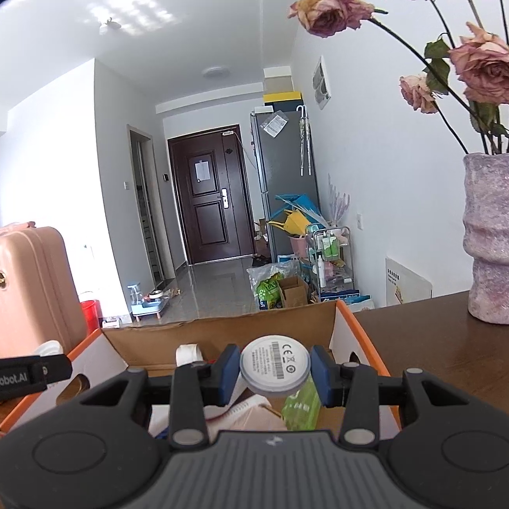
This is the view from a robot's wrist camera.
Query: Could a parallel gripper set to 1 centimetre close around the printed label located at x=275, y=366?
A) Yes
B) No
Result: B
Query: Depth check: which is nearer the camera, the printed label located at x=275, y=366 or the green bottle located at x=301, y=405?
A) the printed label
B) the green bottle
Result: A
